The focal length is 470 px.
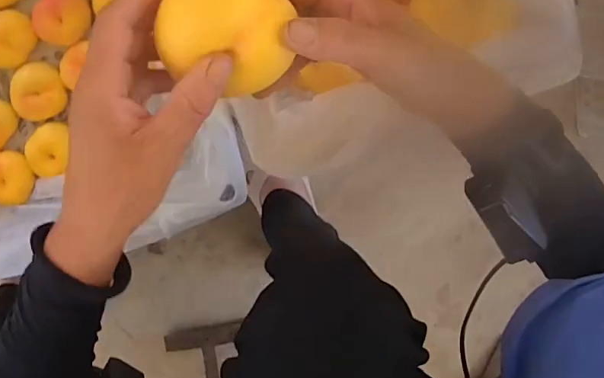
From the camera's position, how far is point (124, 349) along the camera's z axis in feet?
2.19

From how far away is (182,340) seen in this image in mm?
667

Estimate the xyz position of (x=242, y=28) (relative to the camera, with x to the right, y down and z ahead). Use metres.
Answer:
(-0.026, -0.078, 0.219)

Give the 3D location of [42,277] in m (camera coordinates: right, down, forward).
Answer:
(-0.139, 0.050, 0.223)

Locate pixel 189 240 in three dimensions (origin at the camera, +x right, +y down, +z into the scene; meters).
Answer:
(-0.162, 0.076, 0.663)

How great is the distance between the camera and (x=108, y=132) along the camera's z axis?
0.21 metres

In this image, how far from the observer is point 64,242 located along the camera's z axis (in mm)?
219

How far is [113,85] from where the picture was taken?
207mm

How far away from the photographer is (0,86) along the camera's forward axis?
1.568 feet

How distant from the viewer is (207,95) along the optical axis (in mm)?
220

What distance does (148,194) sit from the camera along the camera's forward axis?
226mm

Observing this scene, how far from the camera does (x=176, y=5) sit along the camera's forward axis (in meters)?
0.21
